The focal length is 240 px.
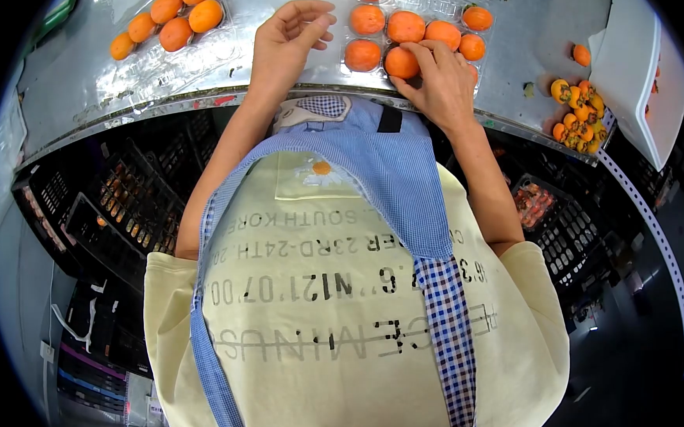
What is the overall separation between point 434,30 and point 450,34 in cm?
2.3

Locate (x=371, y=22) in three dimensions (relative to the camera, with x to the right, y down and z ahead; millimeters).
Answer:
(35, -243, 233)

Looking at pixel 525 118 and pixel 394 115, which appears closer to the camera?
pixel 394 115

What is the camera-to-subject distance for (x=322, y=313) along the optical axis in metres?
0.122

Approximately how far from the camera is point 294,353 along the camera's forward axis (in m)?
0.113

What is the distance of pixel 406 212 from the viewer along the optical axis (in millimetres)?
151

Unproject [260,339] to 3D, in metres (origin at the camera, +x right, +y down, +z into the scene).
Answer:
(-0.046, 0.069, 0.114)

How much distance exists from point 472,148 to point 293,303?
0.274 m

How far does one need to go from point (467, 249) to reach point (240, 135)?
0.725 feet

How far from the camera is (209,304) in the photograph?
0.129 meters

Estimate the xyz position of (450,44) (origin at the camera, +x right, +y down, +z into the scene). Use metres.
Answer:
(0.145, -0.232, 0.243)

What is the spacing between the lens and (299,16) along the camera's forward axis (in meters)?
0.187

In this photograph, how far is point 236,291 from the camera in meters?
0.126

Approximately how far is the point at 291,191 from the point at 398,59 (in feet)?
0.780

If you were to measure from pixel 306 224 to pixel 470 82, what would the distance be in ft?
0.875

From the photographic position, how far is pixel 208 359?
11.6 cm

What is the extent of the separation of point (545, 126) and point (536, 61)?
169mm

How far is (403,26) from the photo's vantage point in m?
0.233

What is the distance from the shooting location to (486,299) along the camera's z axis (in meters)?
0.130
